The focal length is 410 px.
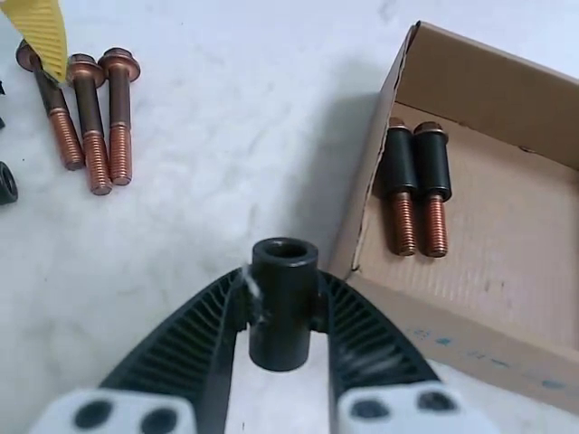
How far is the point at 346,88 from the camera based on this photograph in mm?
254

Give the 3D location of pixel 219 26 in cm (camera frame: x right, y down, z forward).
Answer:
(-4.8, -11.9, 25.6)

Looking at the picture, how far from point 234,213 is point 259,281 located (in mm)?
85

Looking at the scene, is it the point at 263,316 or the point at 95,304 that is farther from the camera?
the point at 95,304

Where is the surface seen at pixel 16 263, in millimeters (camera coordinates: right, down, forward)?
(-117, 19, 170)

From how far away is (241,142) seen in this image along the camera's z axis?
0.722 feet

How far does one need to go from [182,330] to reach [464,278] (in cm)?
15.4

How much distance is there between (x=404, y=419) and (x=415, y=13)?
0.994 feet

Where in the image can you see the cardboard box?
(479, 316)

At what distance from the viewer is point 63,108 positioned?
7.89 inches

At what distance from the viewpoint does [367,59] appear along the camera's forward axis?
269mm

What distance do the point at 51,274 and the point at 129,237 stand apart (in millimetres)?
34

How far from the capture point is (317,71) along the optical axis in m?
0.255

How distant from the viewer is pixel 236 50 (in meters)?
0.250

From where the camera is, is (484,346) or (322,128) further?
(322,128)

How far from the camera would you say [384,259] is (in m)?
0.202

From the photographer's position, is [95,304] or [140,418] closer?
[140,418]

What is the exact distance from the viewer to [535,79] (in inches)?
8.53

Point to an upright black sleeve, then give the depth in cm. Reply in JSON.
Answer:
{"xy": [282, 308], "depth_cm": 12.0}
